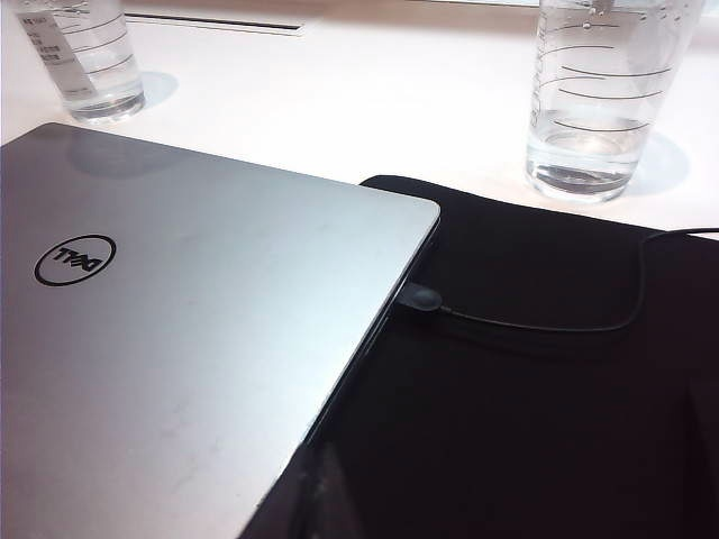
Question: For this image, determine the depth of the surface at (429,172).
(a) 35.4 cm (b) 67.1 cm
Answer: a

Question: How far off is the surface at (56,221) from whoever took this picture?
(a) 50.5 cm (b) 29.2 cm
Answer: b

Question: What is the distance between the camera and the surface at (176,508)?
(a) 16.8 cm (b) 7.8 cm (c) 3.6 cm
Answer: a

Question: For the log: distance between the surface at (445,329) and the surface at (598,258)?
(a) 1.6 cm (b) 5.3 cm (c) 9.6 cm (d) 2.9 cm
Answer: c

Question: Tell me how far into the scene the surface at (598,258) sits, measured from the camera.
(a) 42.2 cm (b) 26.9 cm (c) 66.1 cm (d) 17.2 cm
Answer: b

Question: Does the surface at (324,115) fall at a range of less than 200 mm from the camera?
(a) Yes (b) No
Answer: b

